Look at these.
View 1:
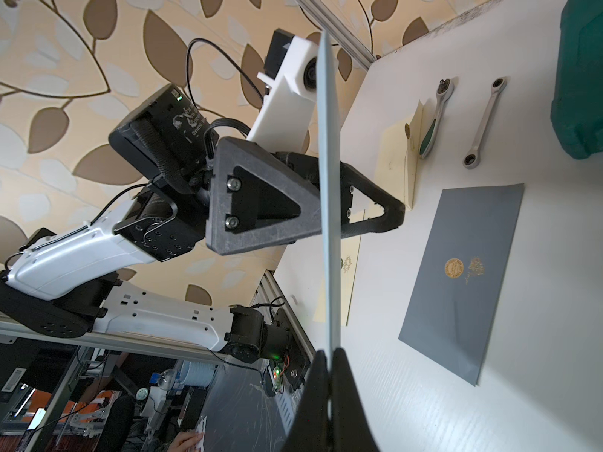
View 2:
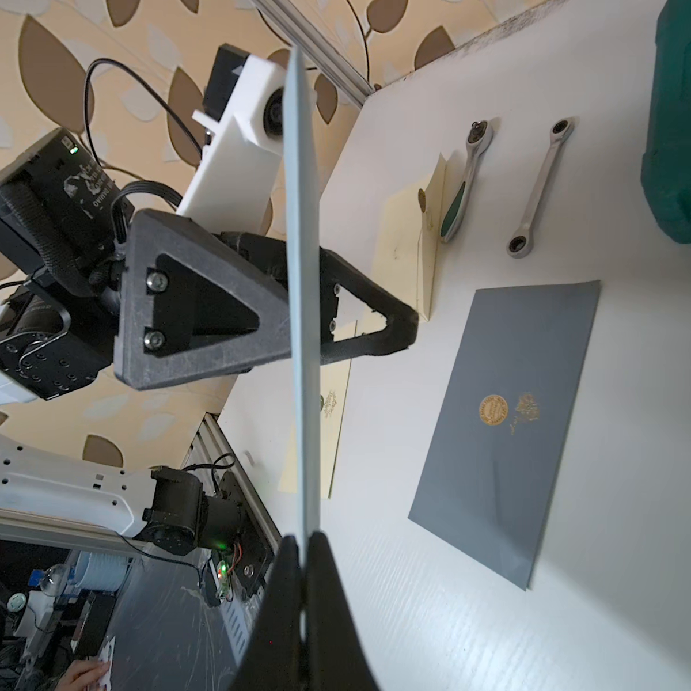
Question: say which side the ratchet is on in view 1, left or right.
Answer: right

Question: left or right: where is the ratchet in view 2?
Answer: right

